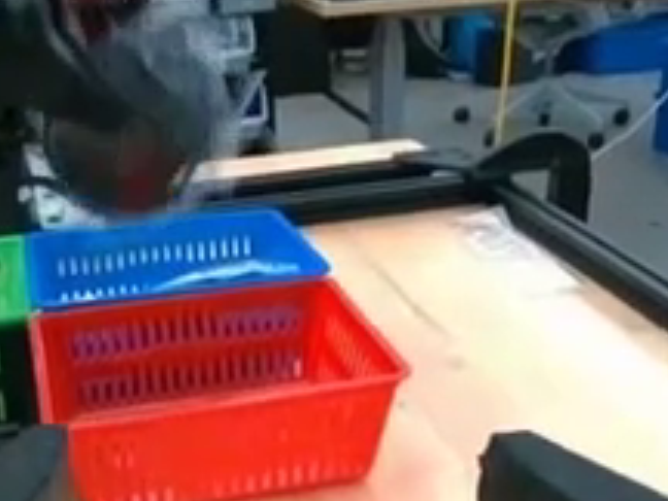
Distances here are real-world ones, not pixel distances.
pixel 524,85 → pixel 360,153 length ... 311.3 cm
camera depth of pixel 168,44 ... 50.1 cm
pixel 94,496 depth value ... 39.3 cm
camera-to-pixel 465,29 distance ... 384.5 cm
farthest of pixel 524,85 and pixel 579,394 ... pixel 524,85
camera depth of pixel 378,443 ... 42.8 cm
